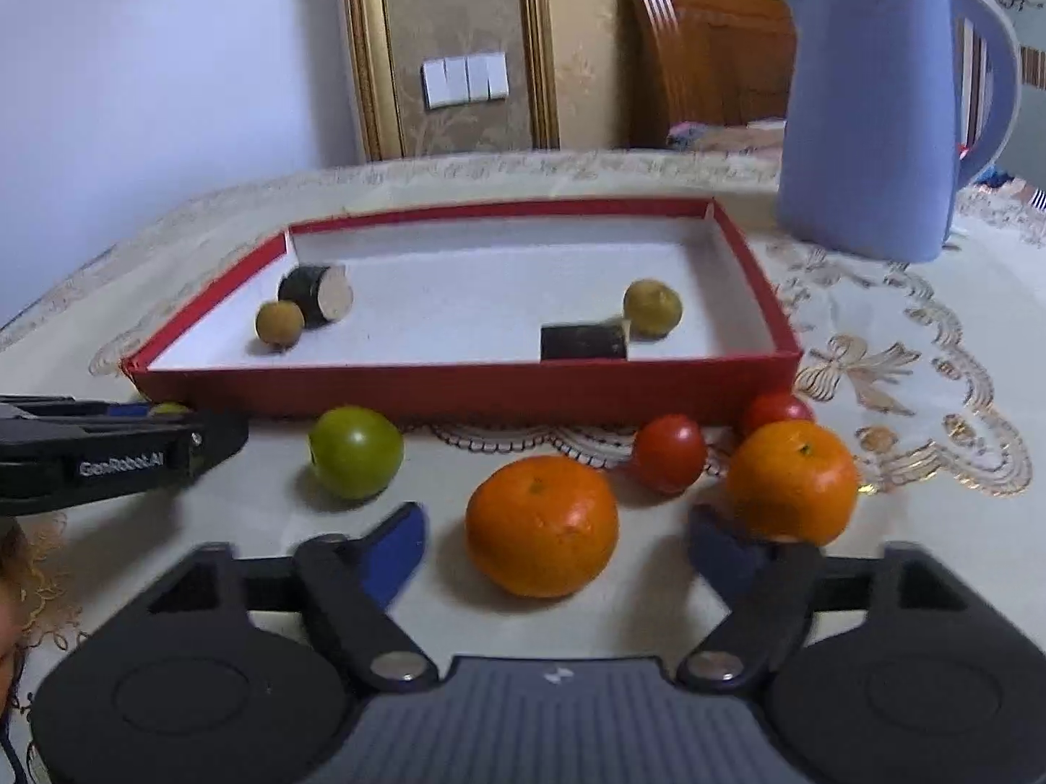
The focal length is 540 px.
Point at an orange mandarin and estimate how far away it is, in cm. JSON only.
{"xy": [542, 526], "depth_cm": 13.9}
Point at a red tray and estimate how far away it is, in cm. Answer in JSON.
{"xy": [464, 389], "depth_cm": 20.2}
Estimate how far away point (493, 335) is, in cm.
27.5
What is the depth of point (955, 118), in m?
0.29
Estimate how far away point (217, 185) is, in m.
0.87
